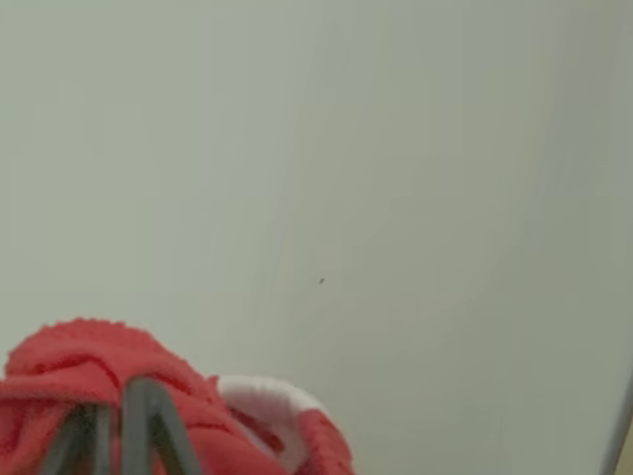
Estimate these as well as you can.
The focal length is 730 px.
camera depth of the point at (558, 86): 102.8 centimetres.
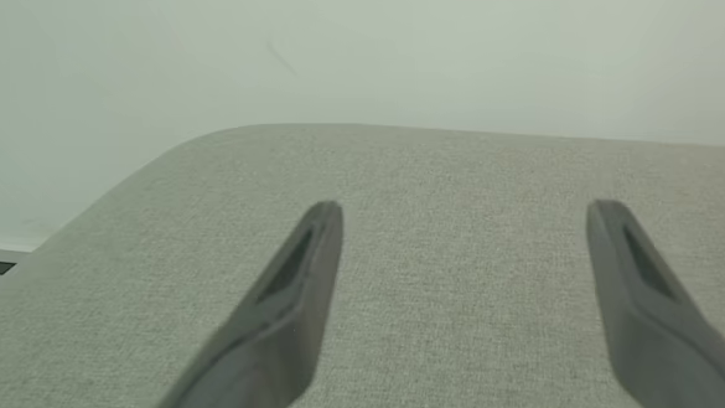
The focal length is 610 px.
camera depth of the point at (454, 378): 25.6 centimetres.
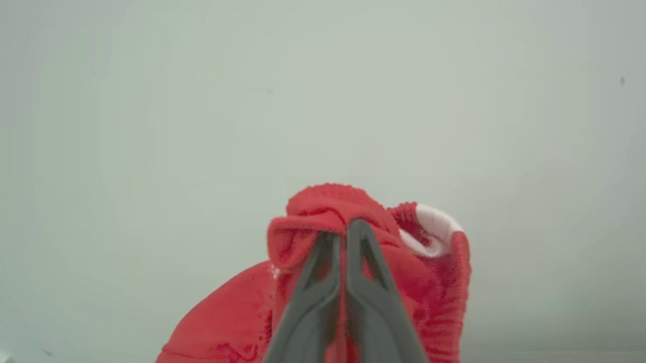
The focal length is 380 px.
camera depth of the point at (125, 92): 45.1 centimetres.
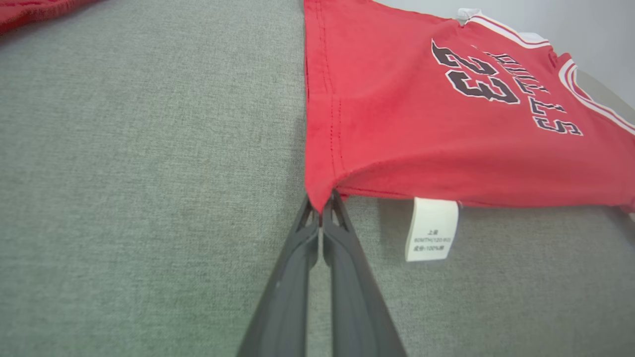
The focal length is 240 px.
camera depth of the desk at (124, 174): 12.0 centimetres.
